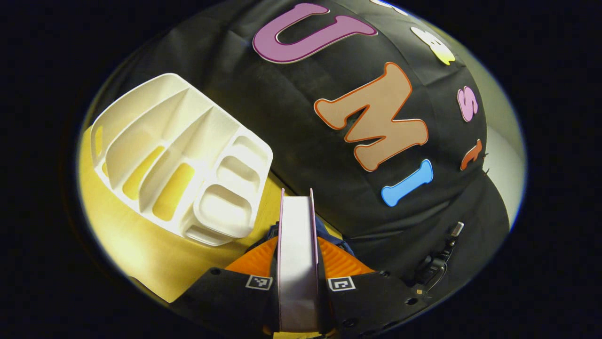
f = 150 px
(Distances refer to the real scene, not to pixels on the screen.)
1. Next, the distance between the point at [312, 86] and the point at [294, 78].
5.6 cm
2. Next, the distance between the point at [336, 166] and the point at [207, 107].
44.2 cm
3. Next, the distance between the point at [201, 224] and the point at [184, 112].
28.0 cm
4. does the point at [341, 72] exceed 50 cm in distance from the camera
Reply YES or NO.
NO
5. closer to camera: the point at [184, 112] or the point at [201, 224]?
The point at [201, 224]
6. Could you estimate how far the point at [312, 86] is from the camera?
34.6 cm
